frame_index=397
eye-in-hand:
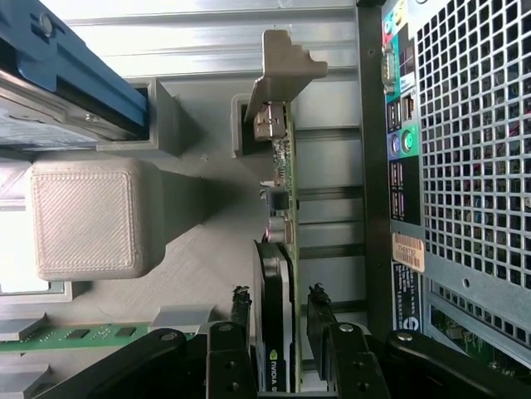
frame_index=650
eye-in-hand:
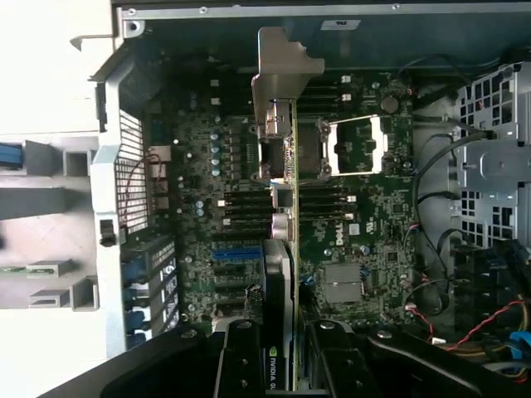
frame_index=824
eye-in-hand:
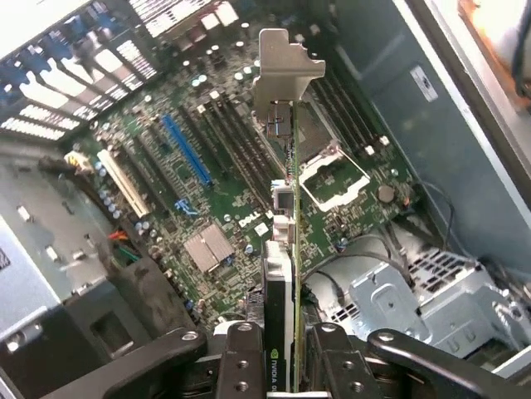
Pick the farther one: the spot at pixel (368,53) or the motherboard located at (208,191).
It's the motherboard located at (208,191).
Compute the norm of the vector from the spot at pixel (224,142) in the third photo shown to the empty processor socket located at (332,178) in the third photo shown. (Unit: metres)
Estimated: 0.133 metres.
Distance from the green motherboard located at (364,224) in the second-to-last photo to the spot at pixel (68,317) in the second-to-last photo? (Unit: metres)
Approximately 0.382 metres.
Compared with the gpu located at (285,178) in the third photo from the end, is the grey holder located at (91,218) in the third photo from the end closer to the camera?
yep
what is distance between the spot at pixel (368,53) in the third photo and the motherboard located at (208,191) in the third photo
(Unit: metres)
It's about 0.225 metres.
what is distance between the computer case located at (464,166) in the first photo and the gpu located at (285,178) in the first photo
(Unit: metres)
roughly 0.073 metres
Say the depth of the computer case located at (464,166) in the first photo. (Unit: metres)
About 0.133 metres.
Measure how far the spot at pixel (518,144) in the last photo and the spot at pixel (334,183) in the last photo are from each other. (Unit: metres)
Approximately 0.252 metres.
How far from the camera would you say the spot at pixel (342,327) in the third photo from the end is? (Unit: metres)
Looks like 0.108 metres.
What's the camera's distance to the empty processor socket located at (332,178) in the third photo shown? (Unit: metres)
Maybe 0.386 metres.
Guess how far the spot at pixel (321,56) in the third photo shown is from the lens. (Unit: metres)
About 0.375 metres.
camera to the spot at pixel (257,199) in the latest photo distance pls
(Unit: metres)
Its depth is about 0.383 metres.
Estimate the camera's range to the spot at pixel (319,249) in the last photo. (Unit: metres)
The camera is 0.389 metres from the spot at pixel (319,249) in the last photo.
